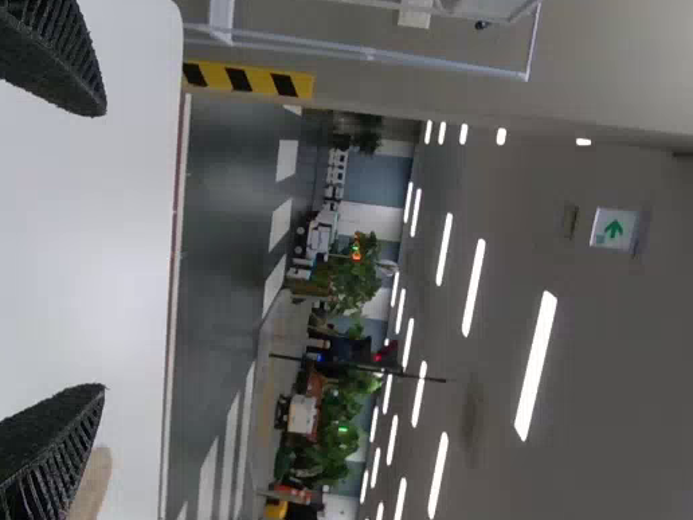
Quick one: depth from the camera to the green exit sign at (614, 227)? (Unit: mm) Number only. 3116
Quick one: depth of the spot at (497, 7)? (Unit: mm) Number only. 1539
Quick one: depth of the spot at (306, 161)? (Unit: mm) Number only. 10106
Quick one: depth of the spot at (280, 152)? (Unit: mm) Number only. 6700
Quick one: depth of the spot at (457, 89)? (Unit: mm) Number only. 2069
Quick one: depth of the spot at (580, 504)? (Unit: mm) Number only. 3489
